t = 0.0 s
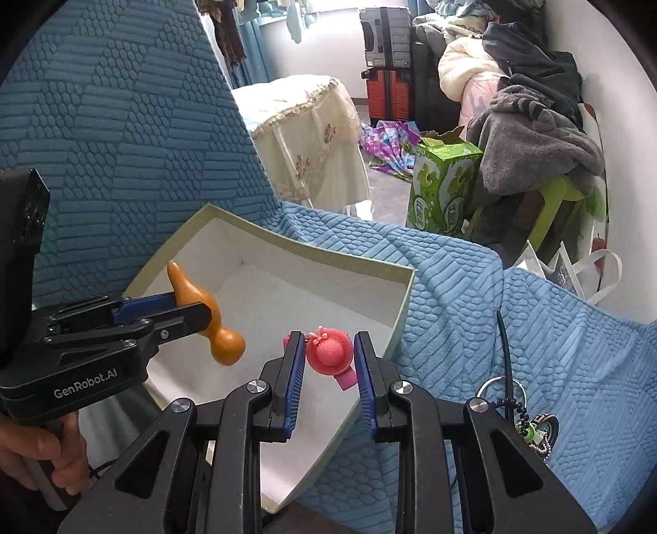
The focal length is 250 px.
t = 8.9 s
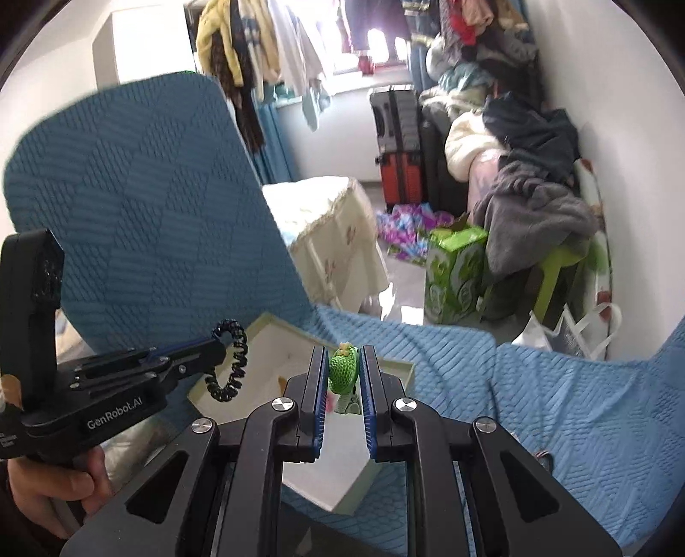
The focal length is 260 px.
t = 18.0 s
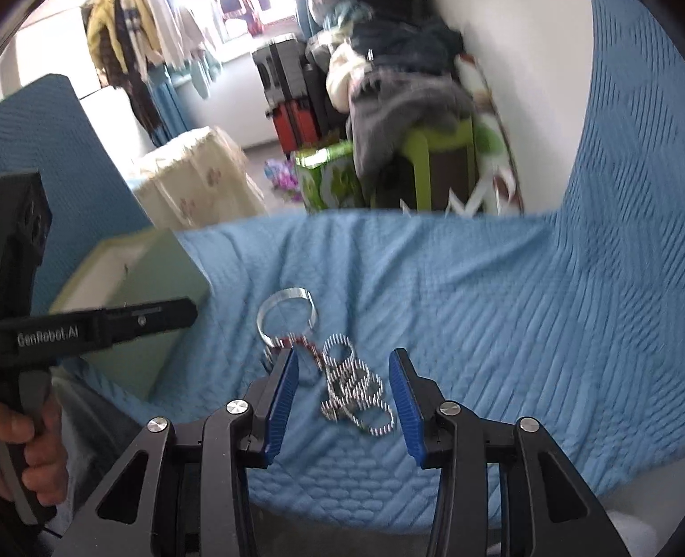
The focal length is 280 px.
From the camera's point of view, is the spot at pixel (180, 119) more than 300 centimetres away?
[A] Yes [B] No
B

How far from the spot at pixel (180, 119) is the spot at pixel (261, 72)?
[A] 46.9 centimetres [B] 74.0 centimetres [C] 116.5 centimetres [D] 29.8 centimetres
C

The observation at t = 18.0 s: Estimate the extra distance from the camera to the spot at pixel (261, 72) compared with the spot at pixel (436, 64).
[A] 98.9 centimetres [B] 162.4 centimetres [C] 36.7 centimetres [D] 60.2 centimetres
D

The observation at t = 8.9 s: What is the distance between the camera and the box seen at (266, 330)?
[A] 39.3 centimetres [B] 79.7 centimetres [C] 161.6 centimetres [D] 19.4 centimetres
A

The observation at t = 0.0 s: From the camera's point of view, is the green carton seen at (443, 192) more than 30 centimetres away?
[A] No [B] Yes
B

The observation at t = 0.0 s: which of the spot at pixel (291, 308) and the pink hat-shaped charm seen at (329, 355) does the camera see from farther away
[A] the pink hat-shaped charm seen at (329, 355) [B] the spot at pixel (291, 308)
B

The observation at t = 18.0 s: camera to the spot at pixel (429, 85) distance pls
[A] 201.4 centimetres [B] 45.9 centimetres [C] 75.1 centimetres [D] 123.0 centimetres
B

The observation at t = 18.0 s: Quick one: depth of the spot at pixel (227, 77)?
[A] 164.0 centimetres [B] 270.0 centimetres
A

